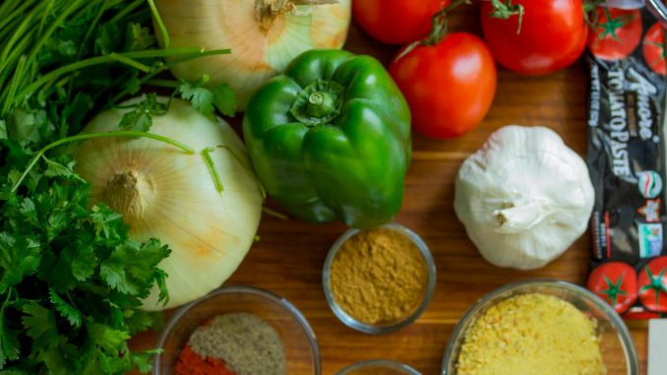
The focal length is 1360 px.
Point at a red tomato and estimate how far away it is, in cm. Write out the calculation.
Pixel: (447, 84)
Edges: (424, 134), (469, 33)
Size in pixels = √((469 - 424)² + (134 - 33)²) = 111 px
Real size ≈ 5.6 cm
Depth = focal length · real size / size in pixels = 1360 · 5.6 / 111 = 68.6 cm
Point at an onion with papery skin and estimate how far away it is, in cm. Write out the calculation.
Pixel: (177, 195)
Edges: (110, 110), (234, 270)
Size in pixels = √((234 - 110)² + (270 - 110)²) = 202 px
Real size ≈ 10.0 cm
Depth = focal length · real size / size in pixels = 1360 · 10.0 / 202 = 67.3 cm
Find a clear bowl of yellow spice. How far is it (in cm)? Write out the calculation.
Pixel: (379, 279)
Edges: (327, 297), (432, 259)
Size in pixels = √((432 - 327)² + (297 - 259)²) = 112 px
Real size ≈ 5.9 cm
Depth = focal length · real size / size in pixels = 1360 · 5.9 / 112 = 71.6 cm
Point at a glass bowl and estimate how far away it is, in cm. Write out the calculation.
Pixel: (389, 325)
Edges: (327, 301), (435, 269)
Size in pixels = √((435 - 327)² + (301 - 269)²) = 113 px
Real size ≈ 5.9 cm
Depth = focal length · real size / size in pixels = 1360 · 5.9 / 113 = 71.0 cm
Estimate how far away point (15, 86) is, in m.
0.653
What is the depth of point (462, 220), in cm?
71.2
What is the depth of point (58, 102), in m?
0.676
